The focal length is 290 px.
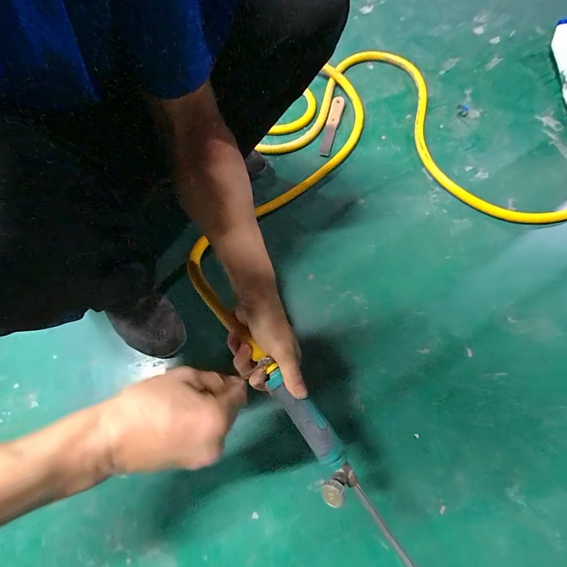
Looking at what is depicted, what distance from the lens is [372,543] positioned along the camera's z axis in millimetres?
403

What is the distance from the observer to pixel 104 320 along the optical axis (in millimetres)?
536

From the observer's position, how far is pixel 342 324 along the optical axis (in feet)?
1.751

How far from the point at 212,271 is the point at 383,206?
17.13 inches

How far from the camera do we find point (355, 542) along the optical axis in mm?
405

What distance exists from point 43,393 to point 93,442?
0.408m

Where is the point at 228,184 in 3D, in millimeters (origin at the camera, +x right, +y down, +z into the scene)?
(-63, -113, 335)

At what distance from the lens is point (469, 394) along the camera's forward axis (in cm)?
47.5

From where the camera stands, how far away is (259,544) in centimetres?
41.3

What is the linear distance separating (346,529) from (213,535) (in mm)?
190

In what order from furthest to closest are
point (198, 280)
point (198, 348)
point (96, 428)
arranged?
point (198, 348), point (198, 280), point (96, 428)

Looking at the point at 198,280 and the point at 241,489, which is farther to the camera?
the point at 241,489

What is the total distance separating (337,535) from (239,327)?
33.1cm

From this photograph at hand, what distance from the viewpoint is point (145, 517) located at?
0.432 m

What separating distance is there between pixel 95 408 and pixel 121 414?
0.019m

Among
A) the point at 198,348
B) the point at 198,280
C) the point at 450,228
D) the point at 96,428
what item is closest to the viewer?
the point at 96,428

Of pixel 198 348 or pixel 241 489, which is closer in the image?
pixel 241 489

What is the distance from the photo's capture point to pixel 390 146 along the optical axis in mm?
691

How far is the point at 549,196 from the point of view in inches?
25.94

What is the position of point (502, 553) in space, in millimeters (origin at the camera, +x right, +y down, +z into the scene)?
(300, 369, 400)

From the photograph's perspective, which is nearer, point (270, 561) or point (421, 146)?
point (270, 561)

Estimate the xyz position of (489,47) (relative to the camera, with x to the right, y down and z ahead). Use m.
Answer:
(0.564, -0.646, 0.800)

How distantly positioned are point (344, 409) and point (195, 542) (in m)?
0.285
